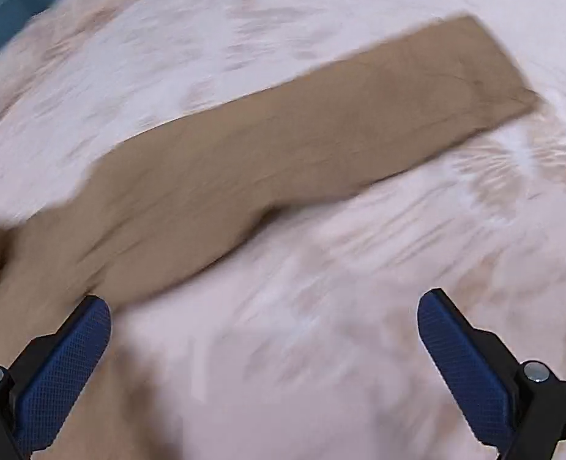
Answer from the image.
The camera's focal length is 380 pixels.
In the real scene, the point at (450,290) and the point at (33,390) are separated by 18.2 centimeters, point to point.
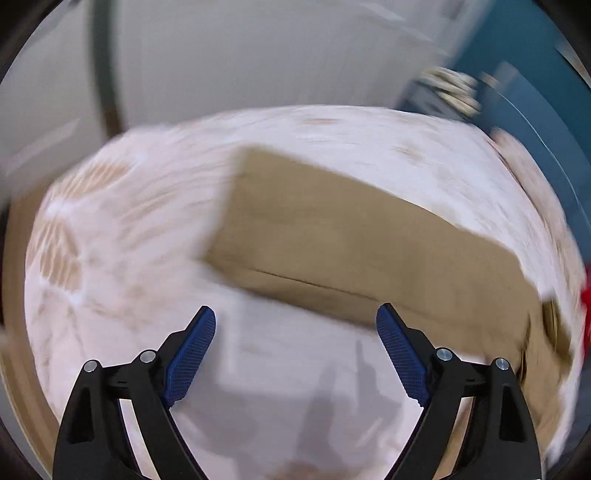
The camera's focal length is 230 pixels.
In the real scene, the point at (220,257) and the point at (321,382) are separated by 10.5 centimeters, point to point.
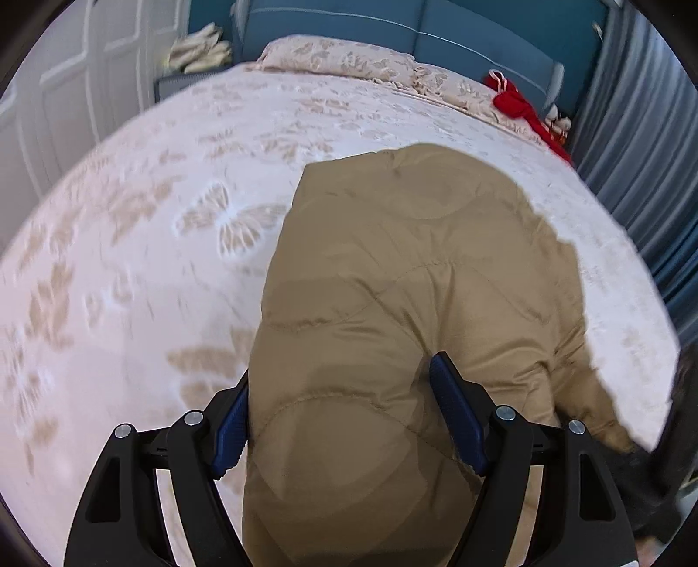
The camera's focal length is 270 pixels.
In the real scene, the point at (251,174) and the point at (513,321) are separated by 33.3 centimeters, point to point.
